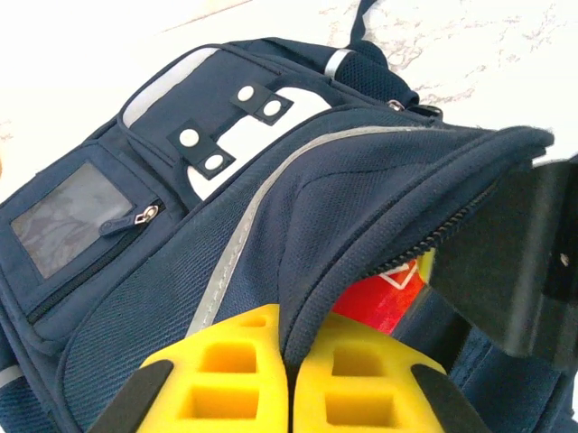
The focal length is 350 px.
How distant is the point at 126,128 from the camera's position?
0.294 meters

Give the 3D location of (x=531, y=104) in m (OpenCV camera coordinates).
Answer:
(0.255, -0.116, 0.366)

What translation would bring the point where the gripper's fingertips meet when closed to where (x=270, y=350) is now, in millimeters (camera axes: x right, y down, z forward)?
(-4, -3, -27)

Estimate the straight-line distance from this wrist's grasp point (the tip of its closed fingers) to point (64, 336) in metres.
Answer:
0.192

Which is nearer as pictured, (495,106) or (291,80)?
(291,80)

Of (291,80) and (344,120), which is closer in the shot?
(344,120)

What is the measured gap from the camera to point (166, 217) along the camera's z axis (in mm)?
246

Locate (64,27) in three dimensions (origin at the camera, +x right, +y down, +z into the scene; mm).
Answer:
(-259, -218, 406)

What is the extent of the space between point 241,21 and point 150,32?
0.387ft

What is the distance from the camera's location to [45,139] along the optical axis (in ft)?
1.316

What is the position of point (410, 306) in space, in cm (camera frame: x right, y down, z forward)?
(5.9, 4.4, 17.0)

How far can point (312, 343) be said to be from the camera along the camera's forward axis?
6.9 centimetres

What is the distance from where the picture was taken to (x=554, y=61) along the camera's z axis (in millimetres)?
385

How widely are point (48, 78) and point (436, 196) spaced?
525 mm

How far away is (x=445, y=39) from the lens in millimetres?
412

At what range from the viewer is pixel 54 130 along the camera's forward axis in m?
0.405

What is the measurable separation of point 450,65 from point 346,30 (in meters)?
0.130

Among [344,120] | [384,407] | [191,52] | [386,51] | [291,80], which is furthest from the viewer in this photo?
[386,51]

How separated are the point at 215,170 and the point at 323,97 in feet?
0.302

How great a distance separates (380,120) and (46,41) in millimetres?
424

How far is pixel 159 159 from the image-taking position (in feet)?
0.882

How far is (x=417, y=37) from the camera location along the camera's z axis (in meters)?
0.417

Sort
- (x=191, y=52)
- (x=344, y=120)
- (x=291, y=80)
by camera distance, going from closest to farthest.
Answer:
(x=344, y=120) < (x=291, y=80) < (x=191, y=52)

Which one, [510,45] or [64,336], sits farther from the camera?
[510,45]

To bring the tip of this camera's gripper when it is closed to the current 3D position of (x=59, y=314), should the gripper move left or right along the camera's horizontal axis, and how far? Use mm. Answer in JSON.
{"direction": "left", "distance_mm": 150}

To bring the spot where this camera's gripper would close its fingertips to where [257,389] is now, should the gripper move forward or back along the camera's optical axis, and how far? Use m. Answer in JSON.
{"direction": "back", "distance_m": 0.038}

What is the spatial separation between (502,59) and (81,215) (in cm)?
45.3
